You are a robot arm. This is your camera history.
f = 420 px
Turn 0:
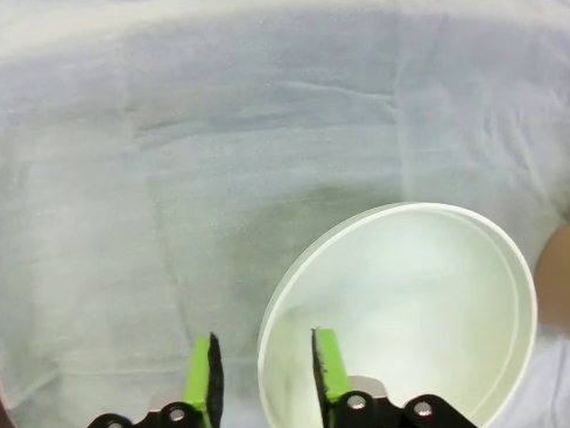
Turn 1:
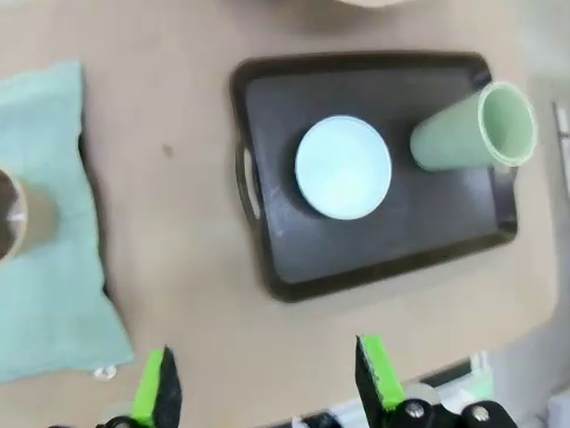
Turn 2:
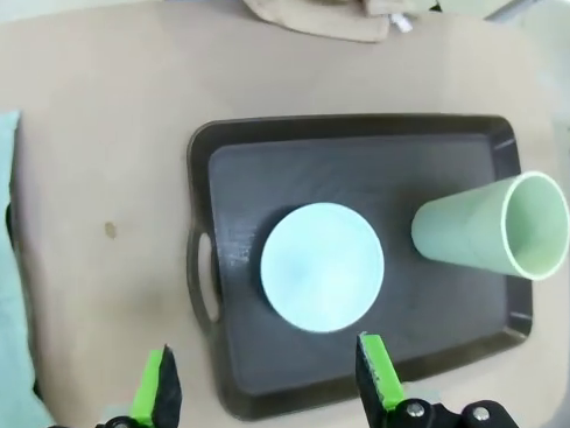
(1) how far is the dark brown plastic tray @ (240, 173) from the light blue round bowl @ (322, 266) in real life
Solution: 0.123 meters
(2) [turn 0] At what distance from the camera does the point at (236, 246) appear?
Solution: 0.182 meters
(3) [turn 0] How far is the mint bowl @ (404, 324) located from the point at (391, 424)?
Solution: 0.086 meters
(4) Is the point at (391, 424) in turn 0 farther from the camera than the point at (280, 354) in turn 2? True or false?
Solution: false
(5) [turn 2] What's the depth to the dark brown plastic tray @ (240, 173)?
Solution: 0.414 meters
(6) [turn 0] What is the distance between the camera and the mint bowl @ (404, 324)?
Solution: 0.175 meters
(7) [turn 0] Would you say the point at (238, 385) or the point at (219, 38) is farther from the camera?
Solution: the point at (238, 385)
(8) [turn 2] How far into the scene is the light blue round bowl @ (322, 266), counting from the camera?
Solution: 0.372 meters
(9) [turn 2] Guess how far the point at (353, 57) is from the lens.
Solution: 0.455 meters
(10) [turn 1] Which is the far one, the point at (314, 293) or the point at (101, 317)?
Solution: the point at (314, 293)
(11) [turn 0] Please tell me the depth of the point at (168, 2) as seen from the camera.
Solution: 0.156 meters
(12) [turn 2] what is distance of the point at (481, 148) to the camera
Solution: 0.485 meters
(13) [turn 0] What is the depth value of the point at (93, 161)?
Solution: 0.166 meters
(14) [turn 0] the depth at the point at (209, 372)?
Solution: 0.128 meters
